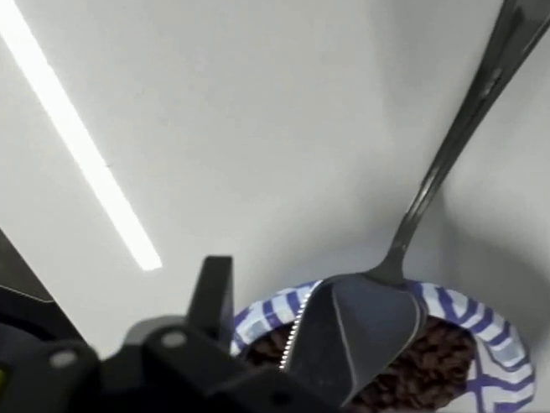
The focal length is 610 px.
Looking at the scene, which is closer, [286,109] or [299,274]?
[286,109]

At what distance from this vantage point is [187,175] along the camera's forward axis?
244mm

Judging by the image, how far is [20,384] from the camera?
10.1 centimetres

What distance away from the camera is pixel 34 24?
0.677 feet

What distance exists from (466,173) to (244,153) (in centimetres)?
8.7

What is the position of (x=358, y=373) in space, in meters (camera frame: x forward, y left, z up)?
(0.263, -0.036, -0.071)

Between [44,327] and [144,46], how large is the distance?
155.4 cm

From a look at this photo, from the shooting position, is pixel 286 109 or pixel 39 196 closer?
pixel 286 109

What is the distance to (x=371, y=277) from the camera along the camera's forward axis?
231 mm

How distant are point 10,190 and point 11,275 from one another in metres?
1.361

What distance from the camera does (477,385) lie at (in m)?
0.300

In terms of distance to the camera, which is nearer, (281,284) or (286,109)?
(286,109)

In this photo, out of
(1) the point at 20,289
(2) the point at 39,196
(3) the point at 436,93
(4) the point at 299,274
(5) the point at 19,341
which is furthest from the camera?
(5) the point at 19,341

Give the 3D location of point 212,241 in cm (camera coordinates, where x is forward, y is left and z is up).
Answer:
(26.5, 2.7, -1.5)

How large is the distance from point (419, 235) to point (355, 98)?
0.073m

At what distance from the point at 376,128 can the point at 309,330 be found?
0.276 feet

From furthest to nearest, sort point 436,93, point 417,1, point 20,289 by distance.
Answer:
point 20,289 > point 436,93 > point 417,1

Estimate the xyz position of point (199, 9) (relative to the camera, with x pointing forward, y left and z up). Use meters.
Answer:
(0.202, 0.025, 0.064)

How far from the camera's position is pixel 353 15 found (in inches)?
7.94

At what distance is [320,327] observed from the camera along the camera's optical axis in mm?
245

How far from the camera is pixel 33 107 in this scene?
0.226 metres

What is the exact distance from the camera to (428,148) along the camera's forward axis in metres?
0.233

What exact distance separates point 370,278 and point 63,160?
0.127 m
